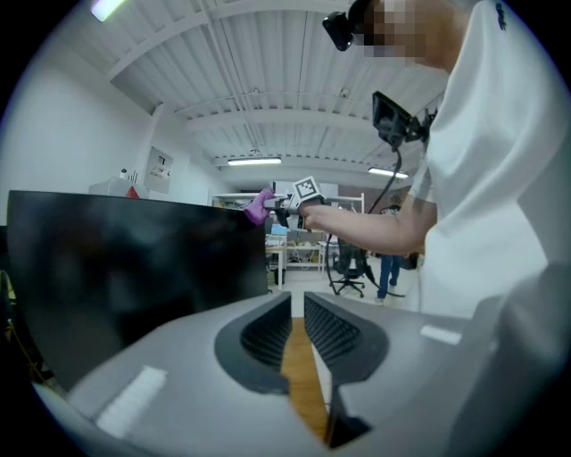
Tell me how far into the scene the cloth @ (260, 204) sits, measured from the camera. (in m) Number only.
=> 0.43
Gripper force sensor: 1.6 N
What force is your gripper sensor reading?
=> My gripper force sensor reads 1.6 N.
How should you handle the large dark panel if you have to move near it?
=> Gently, without knocking or scratching it.
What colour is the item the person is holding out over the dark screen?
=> It is purple.
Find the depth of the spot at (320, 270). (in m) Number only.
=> 2.81
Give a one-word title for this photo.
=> Workspace
